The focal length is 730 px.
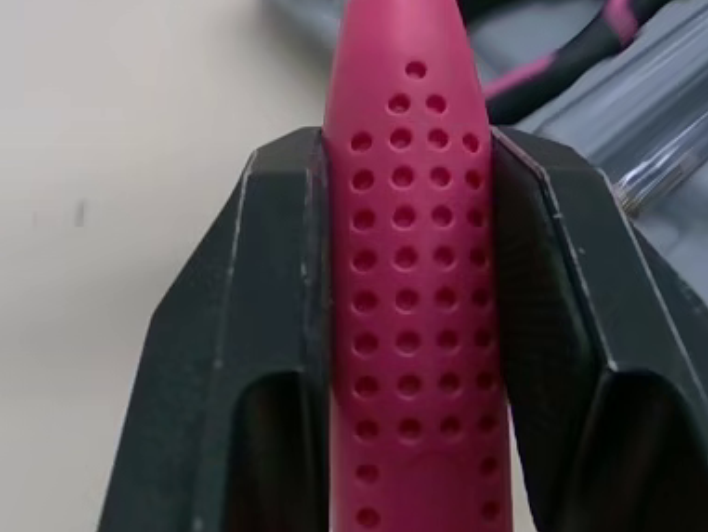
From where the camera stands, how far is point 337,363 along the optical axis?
8.2 cm

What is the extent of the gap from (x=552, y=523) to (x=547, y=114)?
156 mm

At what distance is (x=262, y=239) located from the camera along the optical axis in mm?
67

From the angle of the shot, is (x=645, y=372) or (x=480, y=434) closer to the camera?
(x=645, y=372)

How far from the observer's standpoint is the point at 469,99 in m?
0.09

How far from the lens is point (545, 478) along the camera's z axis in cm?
6.9

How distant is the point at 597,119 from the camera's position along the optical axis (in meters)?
0.20

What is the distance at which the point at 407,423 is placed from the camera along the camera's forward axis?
0.08 m

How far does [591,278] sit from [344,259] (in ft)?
0.10

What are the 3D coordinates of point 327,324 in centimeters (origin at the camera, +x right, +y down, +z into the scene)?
(-0.2, 0.5, 7.1)

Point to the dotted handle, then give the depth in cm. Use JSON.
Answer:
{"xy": [413, 311], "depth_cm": 8.1}

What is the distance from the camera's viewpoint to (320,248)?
71 millimetres

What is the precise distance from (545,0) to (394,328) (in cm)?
19.9

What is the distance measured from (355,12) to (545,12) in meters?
0.18

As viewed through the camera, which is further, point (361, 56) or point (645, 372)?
point (361, 56)

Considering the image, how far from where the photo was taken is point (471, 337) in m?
0.08

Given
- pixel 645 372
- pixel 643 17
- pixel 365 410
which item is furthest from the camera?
pixel 643 17

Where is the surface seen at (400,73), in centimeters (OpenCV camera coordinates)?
(0.5, -2.2, 8.3)
